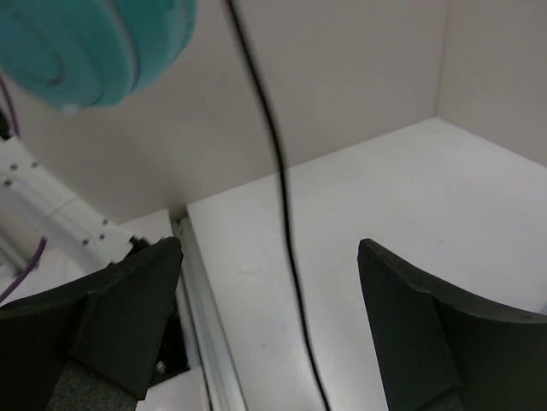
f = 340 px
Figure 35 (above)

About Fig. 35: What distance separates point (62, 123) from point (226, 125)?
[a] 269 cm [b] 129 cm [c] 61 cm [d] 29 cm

d

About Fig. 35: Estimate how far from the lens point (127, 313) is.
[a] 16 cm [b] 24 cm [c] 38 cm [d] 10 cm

d

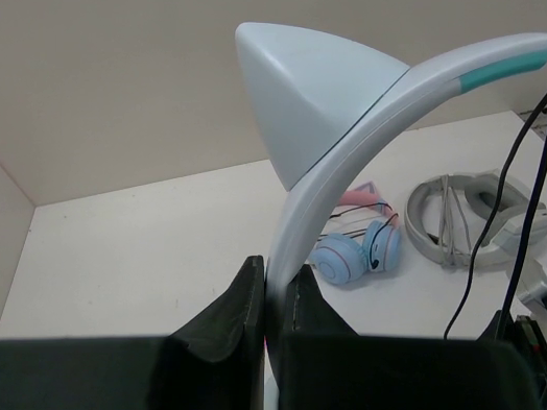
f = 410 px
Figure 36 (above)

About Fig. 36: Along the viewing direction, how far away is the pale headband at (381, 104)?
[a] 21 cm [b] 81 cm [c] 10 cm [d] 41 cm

c

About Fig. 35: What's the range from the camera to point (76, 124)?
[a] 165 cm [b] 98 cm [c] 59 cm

c

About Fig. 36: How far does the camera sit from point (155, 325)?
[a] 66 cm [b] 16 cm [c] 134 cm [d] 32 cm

a

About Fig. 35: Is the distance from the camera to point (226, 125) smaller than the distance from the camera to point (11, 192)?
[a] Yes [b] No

b

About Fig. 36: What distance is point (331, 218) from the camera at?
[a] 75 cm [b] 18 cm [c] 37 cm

a

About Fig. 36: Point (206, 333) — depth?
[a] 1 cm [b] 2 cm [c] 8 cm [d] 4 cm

c

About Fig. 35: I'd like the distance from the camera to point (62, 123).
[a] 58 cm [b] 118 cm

a

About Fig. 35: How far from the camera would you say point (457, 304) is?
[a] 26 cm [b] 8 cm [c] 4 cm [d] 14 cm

b

